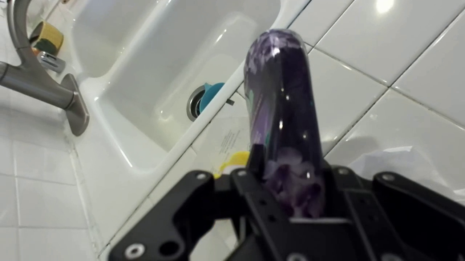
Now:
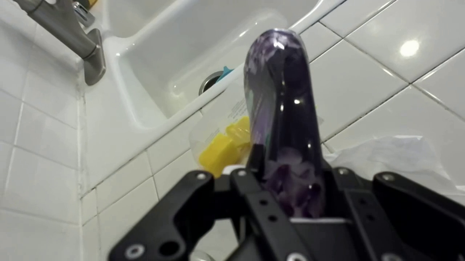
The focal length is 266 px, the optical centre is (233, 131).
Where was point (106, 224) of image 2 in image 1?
out of view
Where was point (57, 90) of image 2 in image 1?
[46, 151]
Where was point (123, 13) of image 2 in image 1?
[92, 48]
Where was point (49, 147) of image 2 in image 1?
[54, 214]
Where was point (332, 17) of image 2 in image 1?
[298, 25]
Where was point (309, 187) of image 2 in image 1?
moved
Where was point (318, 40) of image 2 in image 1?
hidden
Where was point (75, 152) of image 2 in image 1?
[80, 209]
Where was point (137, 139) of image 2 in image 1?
[137, 186]
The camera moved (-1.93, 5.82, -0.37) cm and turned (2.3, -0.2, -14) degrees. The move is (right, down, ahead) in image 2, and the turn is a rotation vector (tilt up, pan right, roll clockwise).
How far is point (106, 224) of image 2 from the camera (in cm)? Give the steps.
Match in image 1: out of view, so can't triangulate
Depth ~ 40.8 cm
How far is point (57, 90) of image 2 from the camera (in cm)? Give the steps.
Match in image 1: (46, 151)
Lens distortion: small
With the camera's turn undone = (46, 151) rotated by (-2.3, 0.2, 14) degrees = (47, 116)
Parallax in y = 116 - 90 = 26 px
Pixels from centre = 116 - 131 = -15 px
Depth = (focal length * move down - pixels from centre * move ahead) / parallax = (266 * 5.82 - (-15) * (-0.37)) / 26 = (1548.12 - 5.55) / 26 = 1542.57 / 26 = 59.3 cm
